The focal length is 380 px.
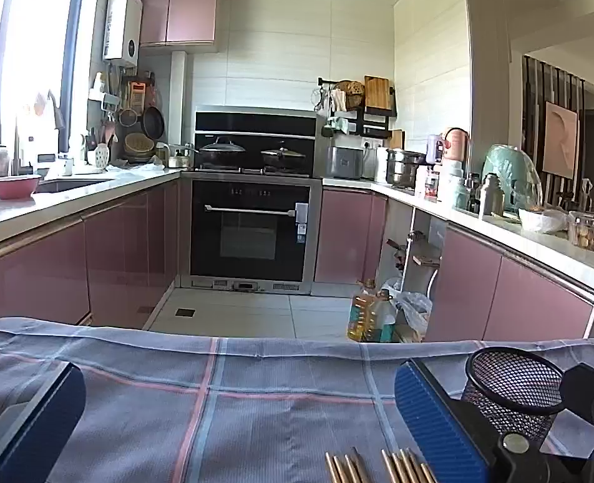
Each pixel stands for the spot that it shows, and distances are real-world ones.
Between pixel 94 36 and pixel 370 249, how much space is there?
2.283m

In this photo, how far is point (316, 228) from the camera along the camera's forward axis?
8.229ft

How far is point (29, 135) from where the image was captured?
124.7cm

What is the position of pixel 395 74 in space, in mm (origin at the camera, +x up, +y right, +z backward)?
(1342, 837, -2847)

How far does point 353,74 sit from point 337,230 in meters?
1.309

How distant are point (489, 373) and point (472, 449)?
0.220 meters

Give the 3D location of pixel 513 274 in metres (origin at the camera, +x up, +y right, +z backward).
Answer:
(-0.086, 0.626, -0.972)

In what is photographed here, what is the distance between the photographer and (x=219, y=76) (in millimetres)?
2757

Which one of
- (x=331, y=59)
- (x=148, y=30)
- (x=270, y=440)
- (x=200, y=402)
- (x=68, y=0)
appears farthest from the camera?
(x=331, y=59)

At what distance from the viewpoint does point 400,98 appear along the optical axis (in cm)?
278.7

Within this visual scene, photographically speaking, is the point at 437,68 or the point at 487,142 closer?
the point at 487,142

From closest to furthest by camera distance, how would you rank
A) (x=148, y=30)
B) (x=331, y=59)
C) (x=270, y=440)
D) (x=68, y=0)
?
1. (x=270, y=440)
2. (x=68, y=0)
3. (x=148, y=30)
4. (x=331, y=59)

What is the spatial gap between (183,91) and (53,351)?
273.9cm

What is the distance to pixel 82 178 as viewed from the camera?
1568 mm

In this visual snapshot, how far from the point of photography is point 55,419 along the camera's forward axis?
77mm

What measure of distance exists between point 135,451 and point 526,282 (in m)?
1.003

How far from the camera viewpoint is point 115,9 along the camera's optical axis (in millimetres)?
1998

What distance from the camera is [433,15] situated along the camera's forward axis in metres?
2.044

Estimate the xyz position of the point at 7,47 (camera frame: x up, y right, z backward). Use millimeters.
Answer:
(953, -1313, -1249)

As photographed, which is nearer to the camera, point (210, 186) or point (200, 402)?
point (200, 402)

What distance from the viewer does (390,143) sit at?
2.878 m

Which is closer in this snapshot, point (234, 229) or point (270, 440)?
point (270, 440)

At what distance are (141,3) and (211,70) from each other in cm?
78.3
